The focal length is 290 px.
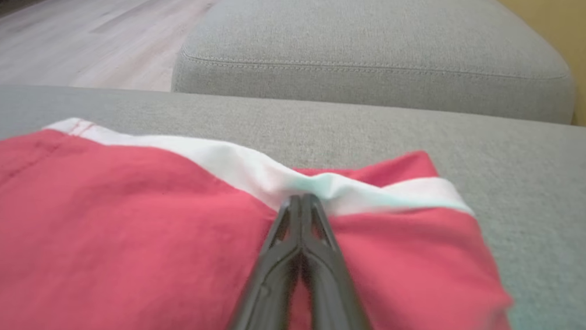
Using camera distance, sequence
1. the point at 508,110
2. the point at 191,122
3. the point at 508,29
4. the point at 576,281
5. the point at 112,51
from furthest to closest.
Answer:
1. the point at 112,51
2. the point at 508,29
3. the point at 508,110
4. the point at 191,122
5. the point at 576,281

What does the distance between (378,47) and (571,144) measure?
0.775 ft

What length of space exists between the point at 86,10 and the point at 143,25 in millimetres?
523

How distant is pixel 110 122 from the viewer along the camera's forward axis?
182 mm

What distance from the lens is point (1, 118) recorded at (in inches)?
7.72

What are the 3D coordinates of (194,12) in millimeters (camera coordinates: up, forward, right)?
(823, 1596, -530)

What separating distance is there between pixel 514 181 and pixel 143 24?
5.691 feet

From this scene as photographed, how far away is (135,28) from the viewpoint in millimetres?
1422

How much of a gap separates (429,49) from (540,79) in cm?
14.3

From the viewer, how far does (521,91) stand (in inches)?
13.59

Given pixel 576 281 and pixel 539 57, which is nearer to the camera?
pixel 576 281

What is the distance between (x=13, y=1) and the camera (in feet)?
6.276

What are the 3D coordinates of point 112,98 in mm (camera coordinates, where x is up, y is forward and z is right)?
(48, 210, -130)

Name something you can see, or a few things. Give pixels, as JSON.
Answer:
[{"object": "red cloth", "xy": [99, 228]}]

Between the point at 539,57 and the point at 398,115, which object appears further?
the point at 539,57

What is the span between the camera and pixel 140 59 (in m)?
1.170

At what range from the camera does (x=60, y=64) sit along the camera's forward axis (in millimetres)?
1153

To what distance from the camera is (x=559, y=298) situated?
9.7 centimetres
